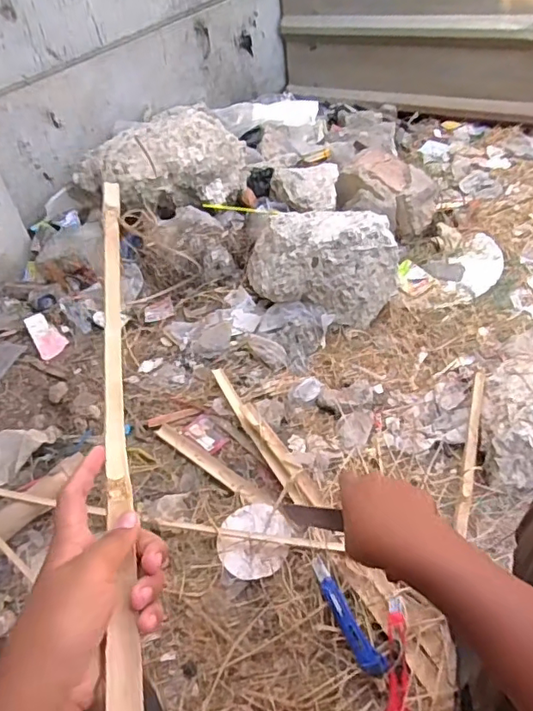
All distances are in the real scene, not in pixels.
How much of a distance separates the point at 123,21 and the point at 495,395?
4.657 ft

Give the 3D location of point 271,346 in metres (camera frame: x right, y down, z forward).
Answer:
(0.011, -0.021, 1.206)

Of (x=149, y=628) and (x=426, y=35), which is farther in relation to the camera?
(x=426, y=35)

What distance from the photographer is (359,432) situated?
3.457 ft

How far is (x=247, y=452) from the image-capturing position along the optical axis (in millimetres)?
1049

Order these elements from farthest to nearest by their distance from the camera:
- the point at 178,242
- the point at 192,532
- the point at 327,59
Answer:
1. the point at 327,59
2. the point at 178,242
3. the point at 192,532

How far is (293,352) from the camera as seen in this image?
1207 mm

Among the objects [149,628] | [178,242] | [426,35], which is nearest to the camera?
[149,628]

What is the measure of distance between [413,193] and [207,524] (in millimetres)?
945

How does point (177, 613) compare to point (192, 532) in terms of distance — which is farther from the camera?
point (192, 532)

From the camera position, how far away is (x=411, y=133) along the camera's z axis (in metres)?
1.836

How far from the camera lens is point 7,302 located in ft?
4.662

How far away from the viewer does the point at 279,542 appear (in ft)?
2.926

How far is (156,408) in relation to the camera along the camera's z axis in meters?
1.145

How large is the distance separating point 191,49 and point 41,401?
126.1cm

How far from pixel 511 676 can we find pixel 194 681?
56.9 centimetres

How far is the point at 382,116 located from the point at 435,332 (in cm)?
102.2

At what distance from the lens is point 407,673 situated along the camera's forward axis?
0.740 meters

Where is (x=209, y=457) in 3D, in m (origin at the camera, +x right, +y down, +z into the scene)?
(-0.109, 0.195, 1.042)

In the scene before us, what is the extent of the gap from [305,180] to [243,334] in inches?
19.08

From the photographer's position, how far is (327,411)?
43.83 inches

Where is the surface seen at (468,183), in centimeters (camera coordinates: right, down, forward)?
(59.8, -50.8, 161.6)

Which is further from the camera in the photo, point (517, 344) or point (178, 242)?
point (178, 242)
